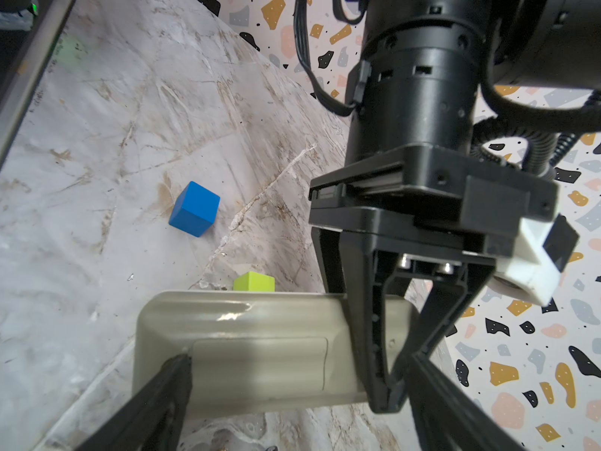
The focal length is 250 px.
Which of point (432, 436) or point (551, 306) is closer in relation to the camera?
point (432, 436)

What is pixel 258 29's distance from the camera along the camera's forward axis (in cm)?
51.9

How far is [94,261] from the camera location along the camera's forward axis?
0.177 m

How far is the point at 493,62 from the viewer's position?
114 millimetres

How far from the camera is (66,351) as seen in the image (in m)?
0.150

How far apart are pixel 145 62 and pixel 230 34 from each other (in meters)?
0.220

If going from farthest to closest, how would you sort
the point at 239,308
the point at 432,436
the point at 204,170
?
the point at 204,170 → the point at 239,308 → the point at 432,436

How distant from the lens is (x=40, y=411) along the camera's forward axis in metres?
0.135

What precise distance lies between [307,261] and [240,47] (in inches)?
14.54

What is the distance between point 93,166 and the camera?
20.0 cm

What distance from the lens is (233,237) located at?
0.270m

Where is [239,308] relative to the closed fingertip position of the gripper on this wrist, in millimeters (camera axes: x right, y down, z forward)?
(-24, -18, 10)

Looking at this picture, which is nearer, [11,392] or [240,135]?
[11,392]

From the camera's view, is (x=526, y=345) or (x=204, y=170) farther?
(x=526, y=345)

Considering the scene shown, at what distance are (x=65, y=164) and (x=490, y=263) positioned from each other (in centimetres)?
27.7

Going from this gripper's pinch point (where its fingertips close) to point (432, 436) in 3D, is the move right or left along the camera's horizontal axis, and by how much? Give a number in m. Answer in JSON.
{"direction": "right", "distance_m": 0.043}

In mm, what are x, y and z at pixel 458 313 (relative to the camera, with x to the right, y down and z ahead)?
(75, 39, 121)

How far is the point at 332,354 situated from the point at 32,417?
0.160 m

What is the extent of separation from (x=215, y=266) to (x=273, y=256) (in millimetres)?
75

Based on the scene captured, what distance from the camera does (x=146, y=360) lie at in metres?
0.093

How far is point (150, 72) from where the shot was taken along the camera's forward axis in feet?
0.911

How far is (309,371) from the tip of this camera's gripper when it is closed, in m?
0.020

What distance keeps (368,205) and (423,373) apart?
61 mm

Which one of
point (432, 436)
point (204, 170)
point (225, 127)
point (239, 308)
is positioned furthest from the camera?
point (225, 127)

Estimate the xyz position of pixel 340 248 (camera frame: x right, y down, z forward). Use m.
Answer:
(0.017, 0.009, 0.110)

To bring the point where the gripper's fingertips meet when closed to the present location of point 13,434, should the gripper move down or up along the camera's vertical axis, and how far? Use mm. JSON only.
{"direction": "down", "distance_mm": 48}

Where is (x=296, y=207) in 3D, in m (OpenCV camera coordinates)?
(-0.006, -0.024, 0.371)
